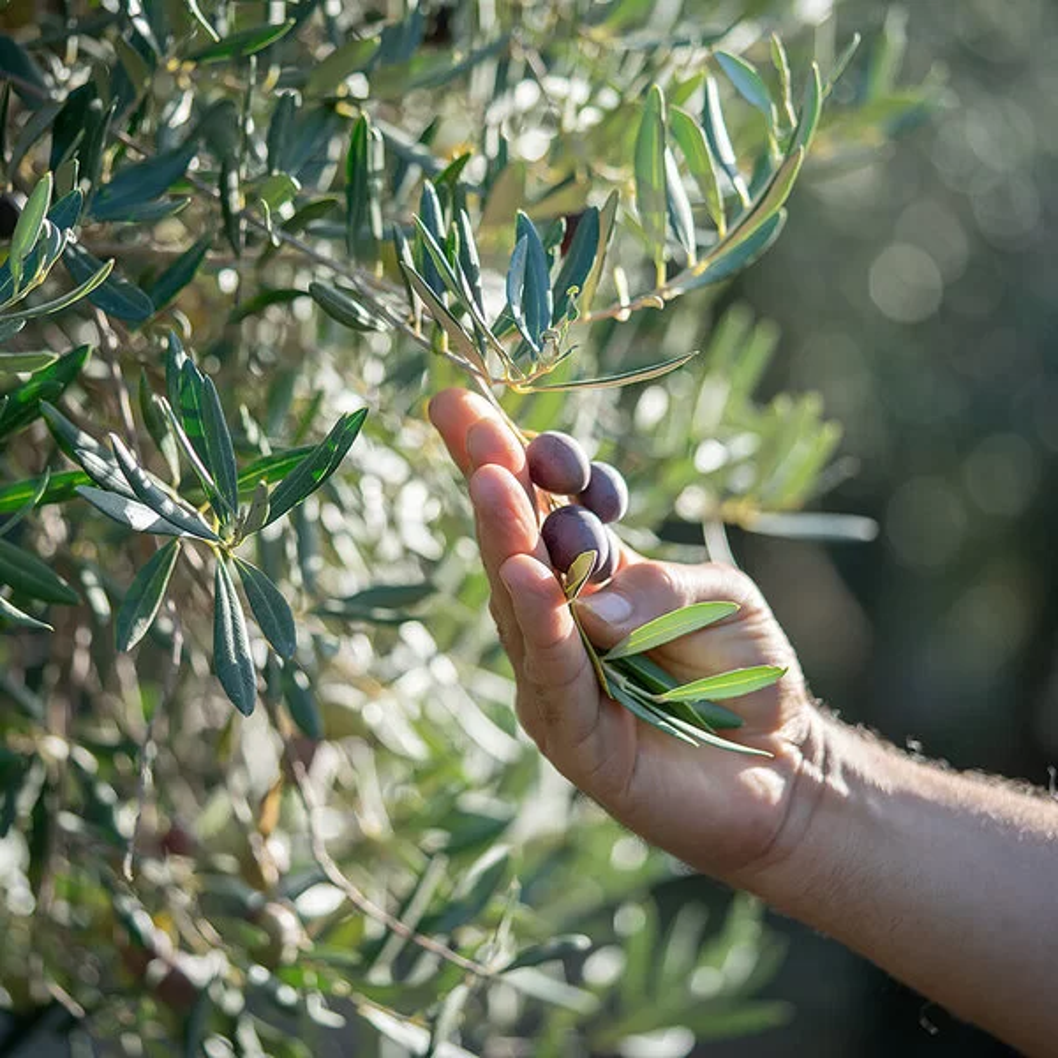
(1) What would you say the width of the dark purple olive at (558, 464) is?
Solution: 1.8 centimetres
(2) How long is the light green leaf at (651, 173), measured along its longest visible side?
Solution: 5.7 centimetres
